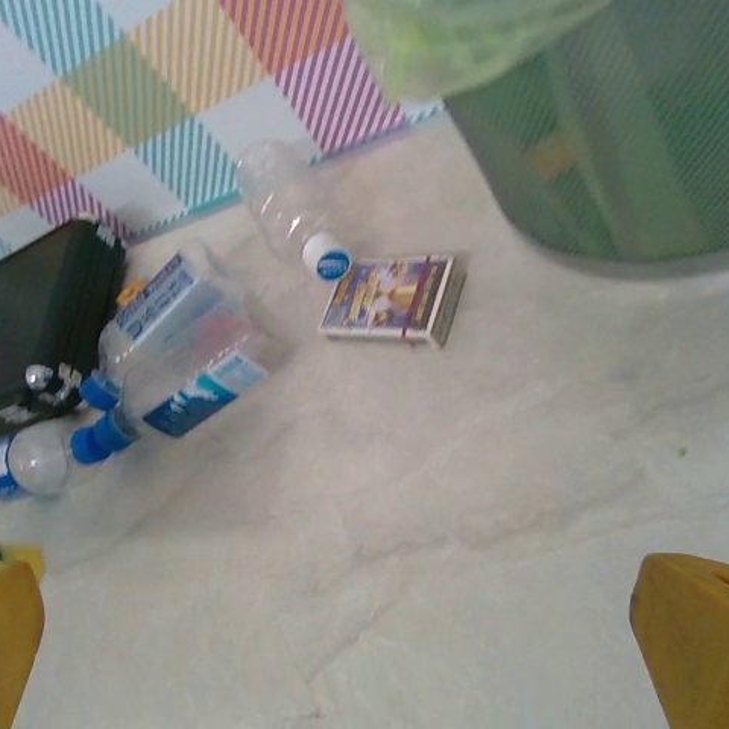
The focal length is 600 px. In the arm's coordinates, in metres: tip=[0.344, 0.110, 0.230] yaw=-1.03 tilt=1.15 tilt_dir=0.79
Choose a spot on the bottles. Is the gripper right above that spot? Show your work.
Bottles: at (189, 380)
Going straight down, the gripper lands at: (594, 715)
Gap right in the image ≈ -0.205 m
Gap up in the image ≈ 0.210 m
Image right, in the arm's axes = (cos(yaw), sin(yaw)) = (cos(-1.03), sin(-1.03)) = (0.515, -0.857)
Image up, in the arm's axes = (-sin(yaw), cos(yaw)) = (0.857, 0.515)
Move = gap right * image right + gap up * image up = -0.205 * (0.515, -0.857) + 0.210 * (0.857, 0.515) = (0.074, 0.284) m
New position = tip + move = (0.344, 0.110) + (0.074, 0.284) = (0.418, 0.394) m
Length of the move = sqrt(0.074^2 + 0.284^2) = 0.293 m
Lined up (within 0.02 m)? 0.293 >= 0.02, so no
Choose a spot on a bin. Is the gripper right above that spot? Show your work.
Bin: at (637, 137)
Going straight down, the gripper lands at: (594, 715)
Gap right in the image ≈ 0.087 m
Gap up in the image ≈ 0.189 m
Image right, in the arm's axes = (cos(yaw), sin(yaw)) = (cos(-1.03), sin(-1.03)) = (0.515, -0.857)
Image up, in the arm's axes = (-sin(yaw), cos(yaw)) = (0.857, 0.515)
Move = gap right * image right + gap up * image up = 0.087 * (0.515, -0.857) + 0.189 * (0.857, 0.515) = (0.207, 0.023) m
New position = tip + move = (0.344, 0.110) + (0.207, 0.023) = (0.551, 0.133) m
Length of the move = sqrt(0.207^2 + 0.023^2) = 0.208 m
Lined up (within 0.02 m)? 0.208 >= 0.02, so no
